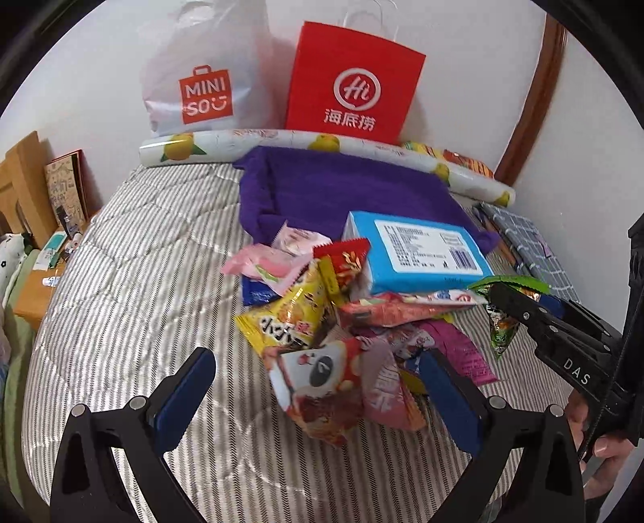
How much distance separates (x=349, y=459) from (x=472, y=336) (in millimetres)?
187

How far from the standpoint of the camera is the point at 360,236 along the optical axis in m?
0.211

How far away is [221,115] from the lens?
320 mm

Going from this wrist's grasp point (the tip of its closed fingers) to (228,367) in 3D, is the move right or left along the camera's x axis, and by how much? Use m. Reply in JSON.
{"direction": "left", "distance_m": 0.068}

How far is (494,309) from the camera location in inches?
6.34

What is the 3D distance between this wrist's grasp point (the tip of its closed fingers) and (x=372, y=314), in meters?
0.069

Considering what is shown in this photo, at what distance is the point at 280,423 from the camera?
15.4 cm

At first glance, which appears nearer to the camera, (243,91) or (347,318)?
(347,318)

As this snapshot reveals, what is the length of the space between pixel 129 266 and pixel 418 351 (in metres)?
0.285

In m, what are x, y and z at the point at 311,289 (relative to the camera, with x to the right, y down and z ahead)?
(-0.004, 0.007, 0.168)

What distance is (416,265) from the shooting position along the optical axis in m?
0.200

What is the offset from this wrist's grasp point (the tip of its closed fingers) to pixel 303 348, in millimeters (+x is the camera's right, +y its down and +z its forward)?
(-10, 14, 39)

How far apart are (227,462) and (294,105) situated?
49.2cm

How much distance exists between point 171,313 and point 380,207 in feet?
1.013

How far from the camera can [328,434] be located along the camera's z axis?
0.110 m

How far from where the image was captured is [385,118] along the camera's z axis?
0.387 metres

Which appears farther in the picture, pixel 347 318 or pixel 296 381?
pixel 347 318

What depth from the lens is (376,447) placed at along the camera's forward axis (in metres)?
0.152

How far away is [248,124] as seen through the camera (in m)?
0.352

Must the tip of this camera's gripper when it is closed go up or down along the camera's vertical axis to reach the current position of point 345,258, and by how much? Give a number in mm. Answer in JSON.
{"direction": "up", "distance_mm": 51}

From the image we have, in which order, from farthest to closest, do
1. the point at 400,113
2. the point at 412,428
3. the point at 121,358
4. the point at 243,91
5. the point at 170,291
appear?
the point at 400,113 → the point at 243,91 → the point at 170,291 → the point at 121,358 → the point at 412,428

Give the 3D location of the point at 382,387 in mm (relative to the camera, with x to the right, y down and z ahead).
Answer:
(34, 56, 118)

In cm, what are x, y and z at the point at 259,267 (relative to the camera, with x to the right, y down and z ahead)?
(-4.3, -0.9, 17.9)

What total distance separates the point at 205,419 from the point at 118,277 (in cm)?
17.5

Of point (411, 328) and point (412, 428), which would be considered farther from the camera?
point (411, 328)

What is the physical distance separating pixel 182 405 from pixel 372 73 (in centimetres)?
49.2

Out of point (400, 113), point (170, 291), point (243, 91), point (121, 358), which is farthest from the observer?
point (400, 113)
